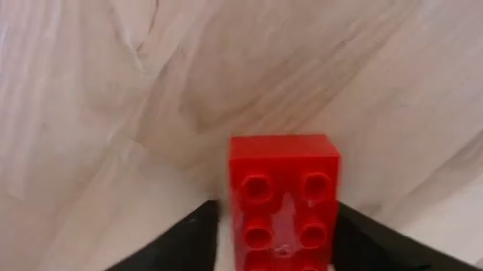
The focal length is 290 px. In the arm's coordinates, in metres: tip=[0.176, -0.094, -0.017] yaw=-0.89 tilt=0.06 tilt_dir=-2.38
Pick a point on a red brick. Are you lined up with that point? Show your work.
Red brick: at (283, 223)
Where the gripper would land: (268, 214)
Offset right in the image: about 0.002 m
Offset up in the image: about 0.012 m (measured parallel to the ground, though from here the point appears below the landing spot)
Image right, in the arm's axes = (cos(yaw), sin(yaw)) = (cos(-0.89), sin(-0.89)) = (0.629, -0.777)
Image up, in the arm's axes = (-sin(yaw), cos(yaw)) = (0.777, 0.629)
Move = offset right * image right + offset up * image up = 0.002 * (0.629, -0.777) + 0.012 * (0.777, 0.629) = (0.011, 0.006) m
Target = tip + move = (0.176, -0.094) + (0.011, 0.006) = (0.187, -0.088) m
Distance to move = sqrt(0.011^2 + 0.006^2) = 0.013 m
Lined up (within 0.02 m)? 0.013 < 0.02, so yes
